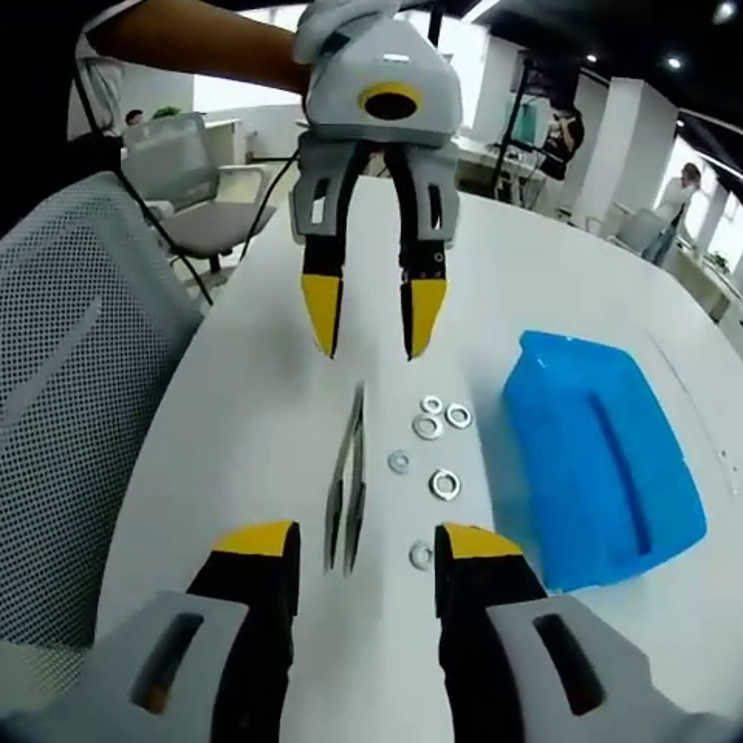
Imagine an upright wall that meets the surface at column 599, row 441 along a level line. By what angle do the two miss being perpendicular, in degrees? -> 2°
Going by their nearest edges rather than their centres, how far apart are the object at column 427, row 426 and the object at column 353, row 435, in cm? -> 3.2 cm
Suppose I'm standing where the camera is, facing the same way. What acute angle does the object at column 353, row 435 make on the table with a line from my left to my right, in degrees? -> 90°
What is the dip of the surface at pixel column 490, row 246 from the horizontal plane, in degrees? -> 0°
